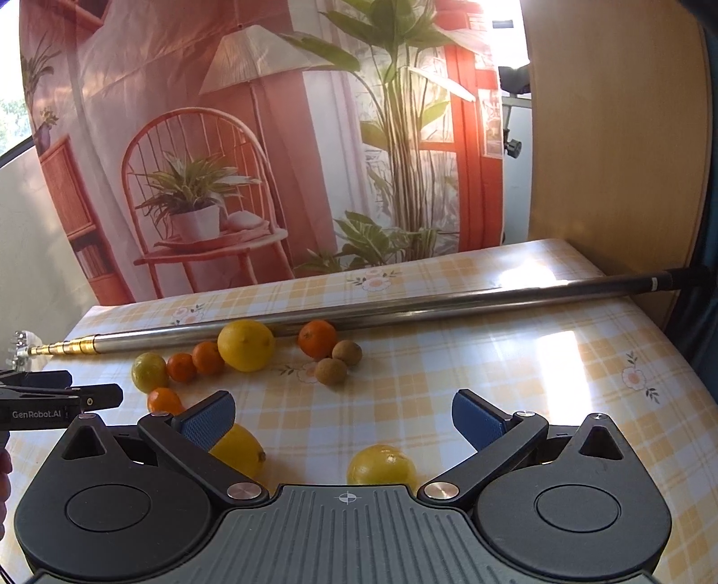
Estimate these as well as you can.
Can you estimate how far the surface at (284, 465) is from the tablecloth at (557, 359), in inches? about 10.6 inches
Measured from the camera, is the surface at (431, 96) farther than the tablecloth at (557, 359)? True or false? true
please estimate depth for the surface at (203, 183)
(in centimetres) about 68.6 centimetres
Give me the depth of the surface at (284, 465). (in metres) about 0.252 metres
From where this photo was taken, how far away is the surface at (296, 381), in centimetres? about 32.6 centimetres
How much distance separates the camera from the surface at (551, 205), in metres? about 0.480 metres
